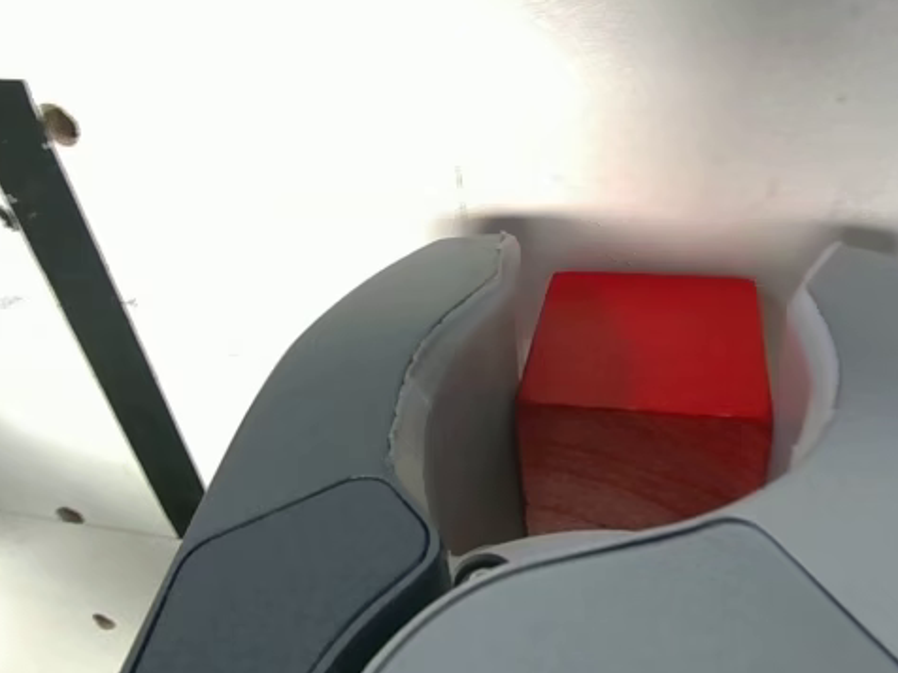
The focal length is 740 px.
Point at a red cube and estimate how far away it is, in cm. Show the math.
Pixel: (648, 389)
Endpoints: (518, 405), (769, 392)
Apparent size = sqrt((769 - 518)^2 + (405 - 392)^2) = 251 px
Real size ≈ 3.9 cm
Distance from the camera = focal length * real size / apparent size = 740 * 3.9 / 251 = 11.5 cm
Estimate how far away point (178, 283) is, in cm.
17.4
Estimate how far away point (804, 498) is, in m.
0.065
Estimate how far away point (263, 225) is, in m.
0.160
